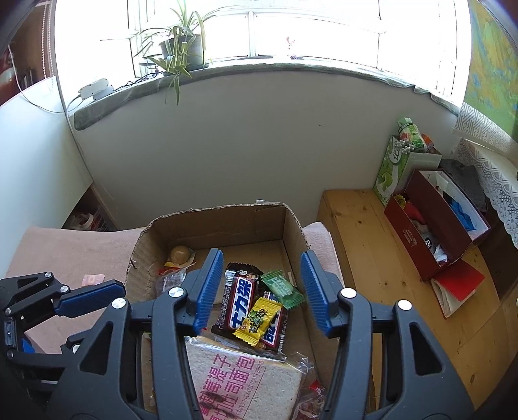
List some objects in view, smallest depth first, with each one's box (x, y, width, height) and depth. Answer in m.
brown chocolate bar: [258, 291, 30, 62], 0.144 m
yellow candy packet: [233, 298, 49, 49], 0.153 m
green candy packet: [261, 270, 43, 40], 0.172 m
brown chocolate bar: [212, 263, 50, 72], 0.176 m
cardboard box: [126, 204, 210, 192], 0.248 m
cardboard box: [373, 135, 69, 71], 0.539 m

